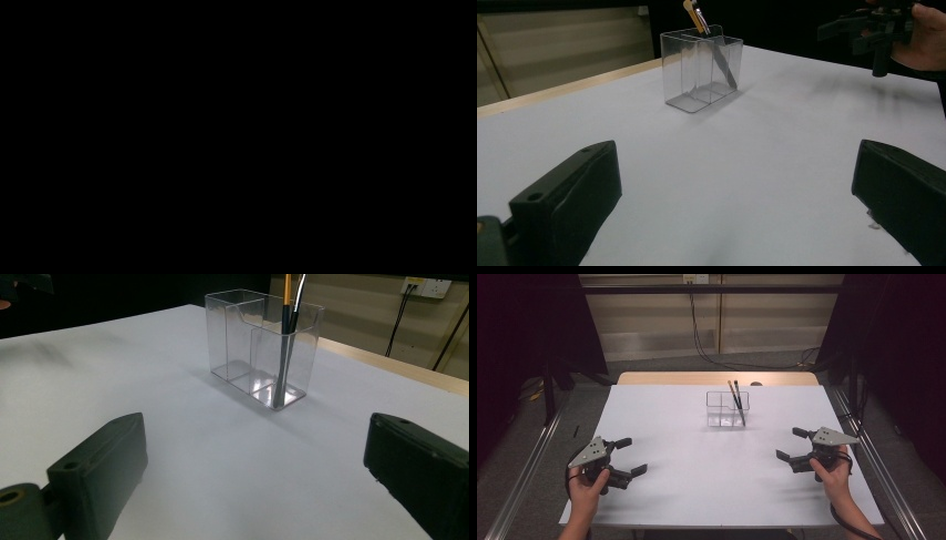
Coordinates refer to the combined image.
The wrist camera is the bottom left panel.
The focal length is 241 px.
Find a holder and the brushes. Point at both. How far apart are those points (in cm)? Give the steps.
Holder: at (263, 345), depth ≈ 23.3 cm
Brushes: at (287, 341), depth ≈ 21.4 cm
Offset across the image ≈ 1.8 cm
Depth offset = 23.3 - 21.4 = 1.9 cm
Distance = sqrt(offset across the image^2 + depth offset^2) = sqrt(1.8^2 + 1.9^2) = 2.6 cm
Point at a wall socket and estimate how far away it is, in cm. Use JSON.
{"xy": [424, 286], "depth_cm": 107.2}
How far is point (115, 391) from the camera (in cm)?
29.6
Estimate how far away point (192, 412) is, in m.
0.261
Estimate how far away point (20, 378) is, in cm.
32.3
